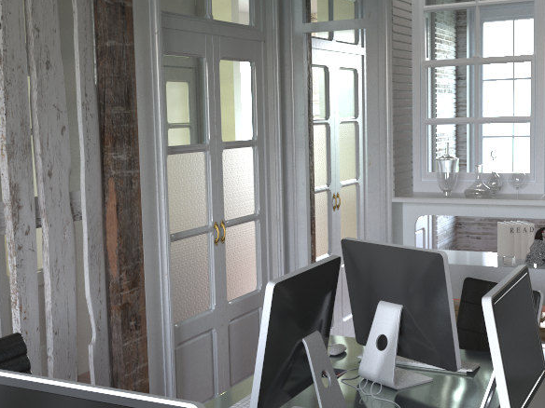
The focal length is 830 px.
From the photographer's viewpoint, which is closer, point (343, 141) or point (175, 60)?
point (175, 60)

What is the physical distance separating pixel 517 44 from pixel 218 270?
2.02m

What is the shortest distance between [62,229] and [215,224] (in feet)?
3.75

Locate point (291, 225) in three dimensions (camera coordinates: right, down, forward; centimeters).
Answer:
(11, 13, 482)

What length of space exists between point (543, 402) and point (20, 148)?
6.37ft

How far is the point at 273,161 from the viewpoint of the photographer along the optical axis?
15.4 ft

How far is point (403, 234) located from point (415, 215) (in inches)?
5.1

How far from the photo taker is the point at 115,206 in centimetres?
340

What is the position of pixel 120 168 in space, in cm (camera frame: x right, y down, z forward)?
(-63, -15, 342)

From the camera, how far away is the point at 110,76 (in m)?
3.35

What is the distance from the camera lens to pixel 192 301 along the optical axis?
13.3 feet

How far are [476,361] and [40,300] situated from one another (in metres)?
3.11

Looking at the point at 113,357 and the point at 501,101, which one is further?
the point at 501,101

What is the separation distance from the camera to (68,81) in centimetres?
527

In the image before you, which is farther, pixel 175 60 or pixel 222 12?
pixel 222 12

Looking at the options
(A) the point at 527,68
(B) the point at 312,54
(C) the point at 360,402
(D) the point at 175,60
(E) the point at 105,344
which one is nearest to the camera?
(C) the point at 360,402

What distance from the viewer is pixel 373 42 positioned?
4.49 metres

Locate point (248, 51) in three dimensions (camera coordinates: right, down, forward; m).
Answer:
(-0.13, -0.82, 4.47)

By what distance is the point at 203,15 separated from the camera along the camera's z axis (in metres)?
4.08

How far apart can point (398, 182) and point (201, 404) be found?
11.1 feet

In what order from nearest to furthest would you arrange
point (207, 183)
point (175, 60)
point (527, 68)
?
point (175, 60) < point (207, 183) < point (527, 68)

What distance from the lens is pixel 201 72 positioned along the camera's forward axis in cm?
407

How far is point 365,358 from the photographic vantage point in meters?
2.91
